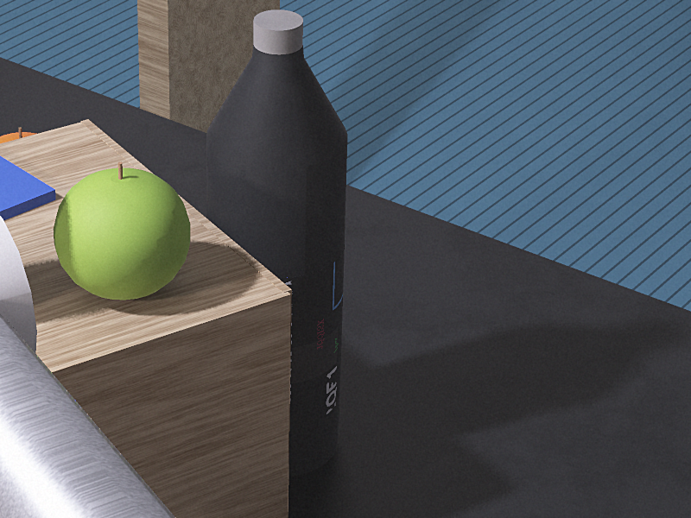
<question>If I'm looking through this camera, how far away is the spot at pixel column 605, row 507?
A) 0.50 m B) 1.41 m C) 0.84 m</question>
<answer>B) 1.41 m</answer>
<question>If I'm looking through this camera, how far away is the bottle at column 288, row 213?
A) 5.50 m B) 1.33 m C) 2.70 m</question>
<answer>B) 1.33 m</answer>
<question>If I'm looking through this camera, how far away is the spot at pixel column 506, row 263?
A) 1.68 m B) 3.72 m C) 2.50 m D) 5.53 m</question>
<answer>A) 1.68 m</answer>
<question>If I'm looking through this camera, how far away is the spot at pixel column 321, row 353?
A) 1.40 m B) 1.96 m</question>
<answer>A) 1.40 m</answer>
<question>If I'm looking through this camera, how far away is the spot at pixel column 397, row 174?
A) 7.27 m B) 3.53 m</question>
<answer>B) 3.53 m</answer>
